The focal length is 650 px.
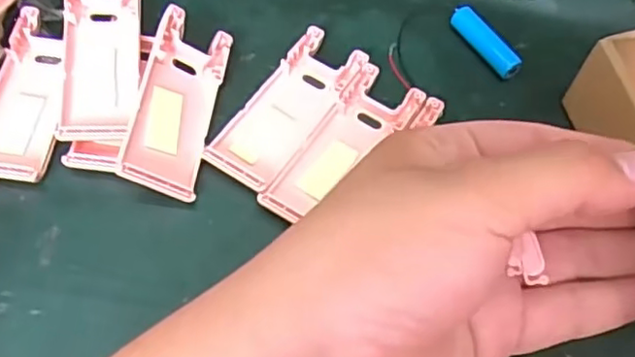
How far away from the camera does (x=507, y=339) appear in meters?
0.220

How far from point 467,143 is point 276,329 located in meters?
0.095

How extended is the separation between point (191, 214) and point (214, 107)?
0.062 metres

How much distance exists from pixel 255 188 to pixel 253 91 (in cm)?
6.2

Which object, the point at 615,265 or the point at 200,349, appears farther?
the point at 615,265

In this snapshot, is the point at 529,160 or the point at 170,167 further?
the point at 170,167

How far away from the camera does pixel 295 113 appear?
1.149ft

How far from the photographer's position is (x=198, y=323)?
176 mm

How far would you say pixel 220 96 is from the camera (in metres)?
0.346

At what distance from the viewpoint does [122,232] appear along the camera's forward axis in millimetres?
306

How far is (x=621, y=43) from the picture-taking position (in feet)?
1.072

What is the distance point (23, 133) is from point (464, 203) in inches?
9.70

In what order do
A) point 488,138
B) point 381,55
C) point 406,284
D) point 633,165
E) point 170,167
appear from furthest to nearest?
point 381,55, point 170,167, point 488,138, point 633,165, point 406,284

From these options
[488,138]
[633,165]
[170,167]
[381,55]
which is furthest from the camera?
[381,55]

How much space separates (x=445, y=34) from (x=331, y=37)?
0.223ft

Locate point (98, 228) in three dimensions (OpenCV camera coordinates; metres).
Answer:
(-0.103, 0.023, 0.306)

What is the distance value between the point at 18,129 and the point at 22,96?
22 millimetres

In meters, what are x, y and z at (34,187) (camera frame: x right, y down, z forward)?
(-0.137, 0.004, 0.316)

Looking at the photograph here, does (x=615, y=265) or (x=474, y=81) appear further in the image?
(x=474, y=81)

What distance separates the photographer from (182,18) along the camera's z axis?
347 mm

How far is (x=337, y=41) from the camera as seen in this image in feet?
1.231

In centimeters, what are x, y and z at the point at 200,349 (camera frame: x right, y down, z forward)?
(-3.0, 4.4, 16.9)

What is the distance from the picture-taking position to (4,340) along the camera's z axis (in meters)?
0.279
